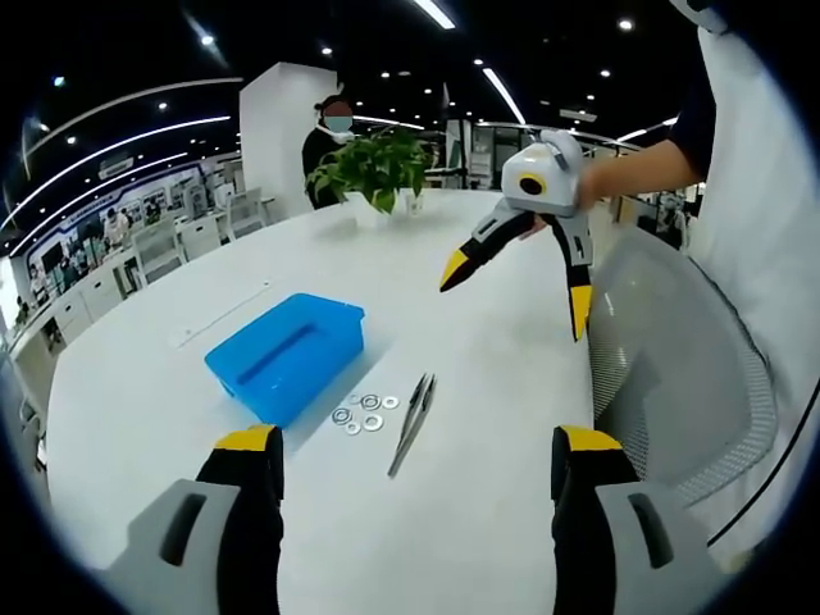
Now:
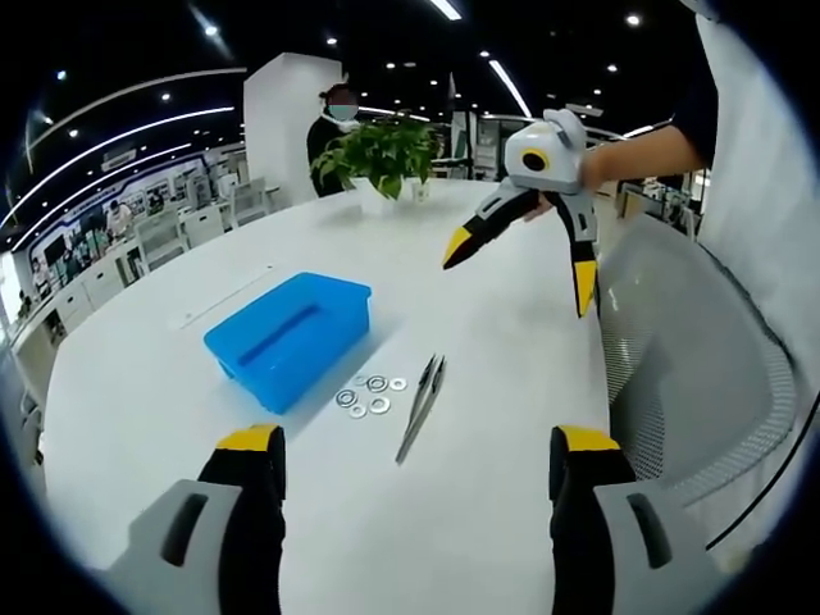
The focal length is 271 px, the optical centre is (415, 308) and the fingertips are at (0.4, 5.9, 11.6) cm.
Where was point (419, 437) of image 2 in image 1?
[410, 452]
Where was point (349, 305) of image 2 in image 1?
[343, 326]
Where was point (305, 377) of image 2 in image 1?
[302, 396]
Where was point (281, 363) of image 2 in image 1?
[280, 382]
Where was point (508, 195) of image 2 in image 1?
[504, 217]
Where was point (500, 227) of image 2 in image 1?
[495, 248]
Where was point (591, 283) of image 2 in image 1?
[586, 309]
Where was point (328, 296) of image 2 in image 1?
[324, 317]
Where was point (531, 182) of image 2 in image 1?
[527, 205]
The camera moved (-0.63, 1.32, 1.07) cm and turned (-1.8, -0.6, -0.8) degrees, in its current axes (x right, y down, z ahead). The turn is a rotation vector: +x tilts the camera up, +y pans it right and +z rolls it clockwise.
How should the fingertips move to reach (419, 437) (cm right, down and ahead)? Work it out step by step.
Match in image 1: (410, 452)
Lens distortion: small
With the camera's turn undone = (410, 452) rotated by (1.8, 0.6, 0.8) degrees = (411, 441)
Shift in x = 411 - 419 = -8 px, too small to triangulate
Depth by eye ≈ 19.5 cm
Right of the camera ≈ 0.3 cm
Down from the camera ≈ 10.1 cm
Offset = (right, down, depth) - fingertips = (0.3, 10.1, 19.5) - (0.4, 5.9, 11.6) = (-0.1, 4.2, 7.9) cm
Between the fingers? no
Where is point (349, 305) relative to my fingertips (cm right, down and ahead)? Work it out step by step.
Match in image 1: (343, 326)
Lens distortion: too large to triangulate
Depth by eye ≈ 31.8 cm
Right of the camera ≈ -8.0 cm
Down from the camera ≈ -0.3 cm
Offset = (right, down, depth) - fingertips = (-8.0, -0.3, 31.8) - (0.4, 5.9, 11.6) = (-8.4, -6.2, 20.2) cm
Between the fingers? no
